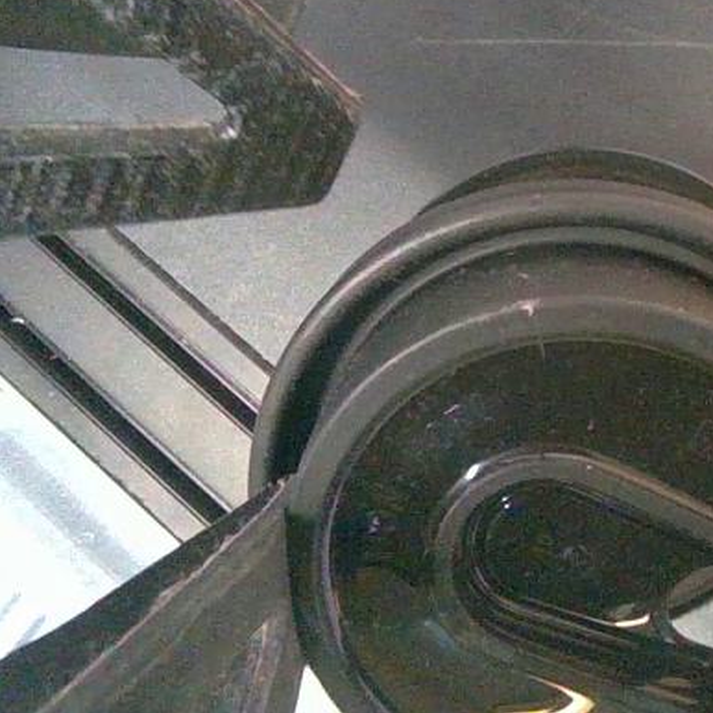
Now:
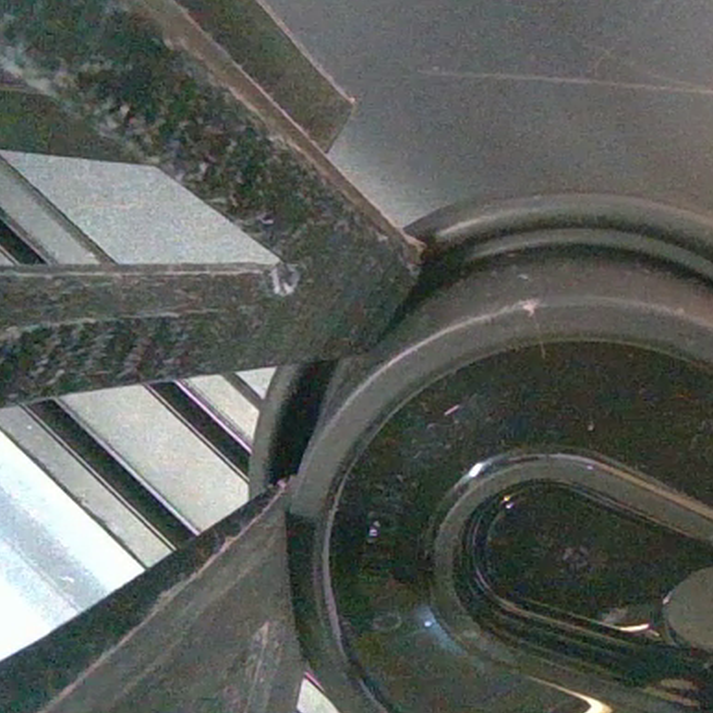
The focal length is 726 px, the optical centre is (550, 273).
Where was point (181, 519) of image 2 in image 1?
[193, 479]
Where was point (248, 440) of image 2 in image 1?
[253, 403]
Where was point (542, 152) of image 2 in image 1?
[526, 110]
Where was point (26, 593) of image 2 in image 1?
[51, 550]
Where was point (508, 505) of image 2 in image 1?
moved
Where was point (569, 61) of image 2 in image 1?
[549, 22]
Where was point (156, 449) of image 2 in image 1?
[167, 410]
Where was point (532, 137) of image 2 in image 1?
[516, 97]
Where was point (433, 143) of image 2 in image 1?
[421, 107]
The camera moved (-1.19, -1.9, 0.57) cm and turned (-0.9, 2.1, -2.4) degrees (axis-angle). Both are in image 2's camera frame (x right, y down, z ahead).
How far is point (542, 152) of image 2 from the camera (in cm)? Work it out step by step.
Match in image 1: (526, 110)
Lens distortion: small
Without the rotation = (526, 110) rotated by (0.9, -2.1, 2.4) degrees = (506, 96)
Parallax in y = 96 - 152 = -56 px
Pixels from centre = 96 - 273 = -177 px
Depth = (focal length * move down - pixels from centre * move ahead) / parallax = (726 * (-1.9) - (-177) * 0.57) / (-56) = (-1379.4 - (-100.89)) / (-56) = -1278.51 / (-56) = 22.8 cm
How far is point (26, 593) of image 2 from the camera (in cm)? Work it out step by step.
Match in image 1: (51, 550)
Lens distortion: too large to triangulate
Depth by eye ~ 21.4 cm
